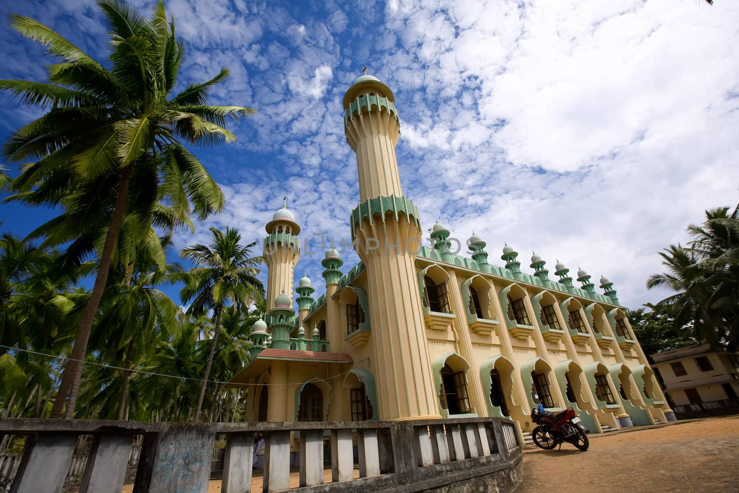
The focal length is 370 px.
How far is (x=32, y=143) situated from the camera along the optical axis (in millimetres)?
10181

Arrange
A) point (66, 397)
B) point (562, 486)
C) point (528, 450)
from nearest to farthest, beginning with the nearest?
point (562, 486) → point (66, 397) → point (528, 450)

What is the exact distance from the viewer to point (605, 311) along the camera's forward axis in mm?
23561

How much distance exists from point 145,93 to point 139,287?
8803 mm

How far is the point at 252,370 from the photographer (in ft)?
54.8

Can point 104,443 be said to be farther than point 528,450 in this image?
No

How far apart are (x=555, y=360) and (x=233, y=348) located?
17.7 meters

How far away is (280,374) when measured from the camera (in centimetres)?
1479

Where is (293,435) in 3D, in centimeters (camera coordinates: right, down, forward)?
(-293, 728, 1436)

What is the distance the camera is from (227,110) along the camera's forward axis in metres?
12.0

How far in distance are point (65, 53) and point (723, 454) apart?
16.7 m

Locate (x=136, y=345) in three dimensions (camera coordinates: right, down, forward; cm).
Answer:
(-1114, 472, 1772)

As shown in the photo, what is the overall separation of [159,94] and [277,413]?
1182 centimetres

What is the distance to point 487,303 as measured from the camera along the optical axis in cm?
1695

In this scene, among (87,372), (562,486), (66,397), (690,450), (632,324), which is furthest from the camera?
(632,324)

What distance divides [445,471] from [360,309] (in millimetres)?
12182

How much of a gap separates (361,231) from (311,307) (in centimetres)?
843

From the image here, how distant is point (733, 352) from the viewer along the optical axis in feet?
87.5

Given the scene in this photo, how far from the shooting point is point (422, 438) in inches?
179

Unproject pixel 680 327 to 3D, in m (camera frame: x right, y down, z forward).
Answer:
(21.65, 5.62, 25.85)

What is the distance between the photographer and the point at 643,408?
1931cm

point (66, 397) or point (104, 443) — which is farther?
point (66, 397)

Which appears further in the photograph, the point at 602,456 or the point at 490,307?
the point at 490,307
